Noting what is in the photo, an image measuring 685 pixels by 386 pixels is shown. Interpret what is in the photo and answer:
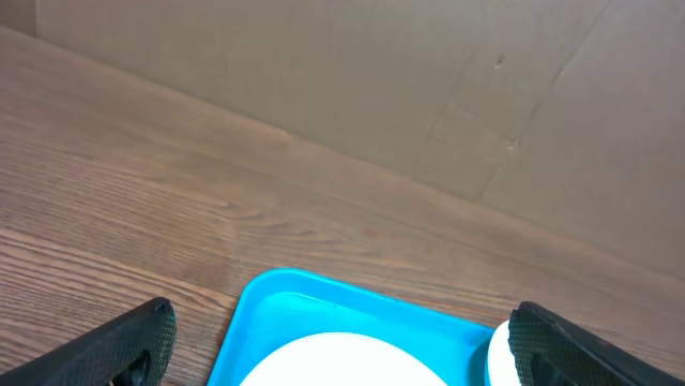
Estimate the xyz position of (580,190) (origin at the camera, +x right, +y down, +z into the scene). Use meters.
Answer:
(0.448, -0.007, 0.653)

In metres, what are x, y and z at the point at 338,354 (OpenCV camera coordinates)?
(-0.004, 0.120, 0.260)

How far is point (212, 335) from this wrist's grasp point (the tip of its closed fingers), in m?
0.197

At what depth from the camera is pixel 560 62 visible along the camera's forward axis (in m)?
0.549

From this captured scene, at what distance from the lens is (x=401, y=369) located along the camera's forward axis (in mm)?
263

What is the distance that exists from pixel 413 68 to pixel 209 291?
1.488 ft

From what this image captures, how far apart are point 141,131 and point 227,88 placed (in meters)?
0.185

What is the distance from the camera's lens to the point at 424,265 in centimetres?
42.7

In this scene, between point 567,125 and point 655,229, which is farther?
point 655,229

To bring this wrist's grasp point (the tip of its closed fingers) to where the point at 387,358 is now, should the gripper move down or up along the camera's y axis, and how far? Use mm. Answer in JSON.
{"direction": "down", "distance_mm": 92}

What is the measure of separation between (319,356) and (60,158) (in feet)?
1.058

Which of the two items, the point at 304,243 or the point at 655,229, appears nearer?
the point at 304,243

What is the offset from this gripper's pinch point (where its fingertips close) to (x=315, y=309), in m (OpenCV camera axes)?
(-0.025, 0.067, 0.210)

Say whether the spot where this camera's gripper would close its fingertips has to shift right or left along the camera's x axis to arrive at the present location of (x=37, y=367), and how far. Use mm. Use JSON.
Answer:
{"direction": "left", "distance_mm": 51}

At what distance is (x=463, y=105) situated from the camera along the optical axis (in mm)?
586

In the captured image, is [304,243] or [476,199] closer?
[304,243]

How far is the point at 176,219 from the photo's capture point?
1.102 ft

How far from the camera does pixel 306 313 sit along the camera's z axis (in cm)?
29.7

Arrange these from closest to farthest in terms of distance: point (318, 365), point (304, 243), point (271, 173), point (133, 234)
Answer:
point (318, 365), point (133, 234), point (304, 243), point (271, 173)

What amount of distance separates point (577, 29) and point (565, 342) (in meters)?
0.617

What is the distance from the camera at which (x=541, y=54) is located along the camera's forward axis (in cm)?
54.4

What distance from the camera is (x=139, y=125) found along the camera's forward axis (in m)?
0.450

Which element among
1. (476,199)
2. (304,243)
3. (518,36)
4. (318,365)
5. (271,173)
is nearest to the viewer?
(318,365)

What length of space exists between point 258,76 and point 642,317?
710mm

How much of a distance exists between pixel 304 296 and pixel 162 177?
21.0 cm

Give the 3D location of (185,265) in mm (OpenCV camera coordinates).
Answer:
(-135, 61, 296)

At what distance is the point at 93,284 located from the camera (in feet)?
0.823
